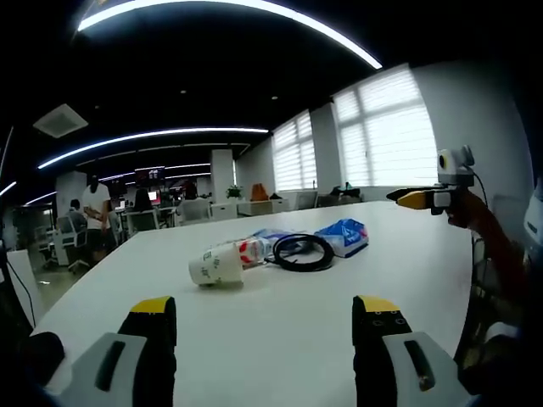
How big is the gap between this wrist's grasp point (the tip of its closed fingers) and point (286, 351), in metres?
0.095

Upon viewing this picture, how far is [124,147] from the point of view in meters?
3.717

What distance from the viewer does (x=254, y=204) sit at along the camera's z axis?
3.599 m

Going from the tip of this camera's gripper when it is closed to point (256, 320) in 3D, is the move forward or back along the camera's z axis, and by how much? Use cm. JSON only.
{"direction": "forward", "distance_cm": 7.6}

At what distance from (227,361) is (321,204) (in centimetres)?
288.6

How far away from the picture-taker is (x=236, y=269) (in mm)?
291

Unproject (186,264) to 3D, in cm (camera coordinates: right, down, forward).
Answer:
(-20.9, 12.7, 39.5)

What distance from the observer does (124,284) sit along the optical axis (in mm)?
258

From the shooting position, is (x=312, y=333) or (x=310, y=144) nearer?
(x=312, y=333)

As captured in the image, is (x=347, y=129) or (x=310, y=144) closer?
(x=347, y=129)

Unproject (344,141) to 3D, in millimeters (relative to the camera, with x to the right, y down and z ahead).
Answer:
(1379, -1351, 2994)

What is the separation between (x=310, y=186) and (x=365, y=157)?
1580 millimetres

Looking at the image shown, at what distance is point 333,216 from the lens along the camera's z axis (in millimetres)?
928

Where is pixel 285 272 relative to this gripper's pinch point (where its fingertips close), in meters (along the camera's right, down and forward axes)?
(0.031, 0.067, 0.215)

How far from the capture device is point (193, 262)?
0.941 ft

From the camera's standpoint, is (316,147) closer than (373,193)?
No

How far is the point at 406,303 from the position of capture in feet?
0.565

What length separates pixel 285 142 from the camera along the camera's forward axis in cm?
470.8

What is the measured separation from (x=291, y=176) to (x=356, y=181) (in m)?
2.034

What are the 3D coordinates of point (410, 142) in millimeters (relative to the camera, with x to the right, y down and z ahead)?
(1948, -978, 1799)

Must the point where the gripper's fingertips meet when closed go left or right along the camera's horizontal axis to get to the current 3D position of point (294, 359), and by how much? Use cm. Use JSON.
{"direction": "right", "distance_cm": 2.6}

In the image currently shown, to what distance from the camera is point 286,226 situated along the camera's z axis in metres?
0.767

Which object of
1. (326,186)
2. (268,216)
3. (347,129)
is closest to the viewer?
(268,216)

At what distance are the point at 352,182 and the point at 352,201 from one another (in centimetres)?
61.9

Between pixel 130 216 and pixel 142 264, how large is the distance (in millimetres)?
2659

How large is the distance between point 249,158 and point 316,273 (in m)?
6.025

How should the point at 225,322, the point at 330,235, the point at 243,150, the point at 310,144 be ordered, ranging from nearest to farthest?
1. the point at 225,322
2. the point at 330,235
3. the point at 310,144
4. the point at 243,150
